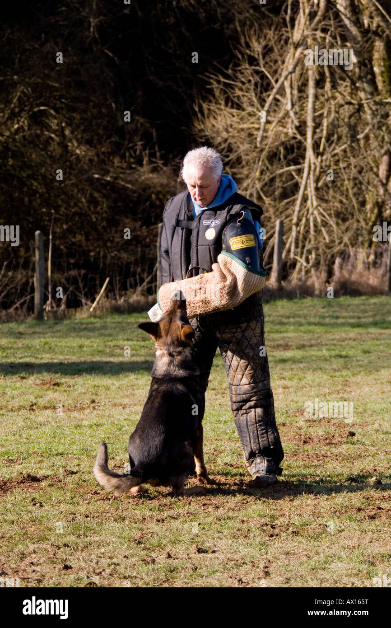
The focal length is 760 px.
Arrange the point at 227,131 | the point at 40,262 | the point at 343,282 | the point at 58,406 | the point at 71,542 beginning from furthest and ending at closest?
the point at 227,131 → the point at 343,282 → the point at 40,262 → the point at 58,406 → the point at 71,542

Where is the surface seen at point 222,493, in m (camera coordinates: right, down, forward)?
(0.18, 1.23, 5.21)

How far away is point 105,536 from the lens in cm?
438

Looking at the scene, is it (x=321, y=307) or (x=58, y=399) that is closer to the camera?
(x=58, y=399)

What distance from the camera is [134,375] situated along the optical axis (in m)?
9.30

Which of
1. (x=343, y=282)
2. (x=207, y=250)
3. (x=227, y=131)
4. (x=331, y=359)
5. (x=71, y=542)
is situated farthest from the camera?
(x=227, y=131)

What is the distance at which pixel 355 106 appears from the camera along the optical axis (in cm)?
1919

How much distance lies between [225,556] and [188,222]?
7.21 feet

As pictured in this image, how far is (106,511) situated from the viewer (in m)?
4.80

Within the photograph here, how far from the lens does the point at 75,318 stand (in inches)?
561

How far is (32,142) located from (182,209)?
16046mm

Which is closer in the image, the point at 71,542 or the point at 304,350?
the point at 71,542

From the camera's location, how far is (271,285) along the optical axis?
685 inches

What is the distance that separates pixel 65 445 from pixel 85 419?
0.90m

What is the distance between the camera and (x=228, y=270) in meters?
4.91

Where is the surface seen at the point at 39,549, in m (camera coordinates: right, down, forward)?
(-0.86, 1.30, 4.19)

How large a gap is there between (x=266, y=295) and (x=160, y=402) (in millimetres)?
11892

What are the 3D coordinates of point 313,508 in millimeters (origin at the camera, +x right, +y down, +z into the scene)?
(760, 1253, 4910)

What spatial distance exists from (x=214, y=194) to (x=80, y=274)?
15588 millimetres

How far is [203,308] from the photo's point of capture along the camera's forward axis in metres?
5.04

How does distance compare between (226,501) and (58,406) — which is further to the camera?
(58,406)

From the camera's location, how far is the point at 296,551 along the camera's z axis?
4.18 meters

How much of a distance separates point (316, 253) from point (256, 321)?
47.0 ft
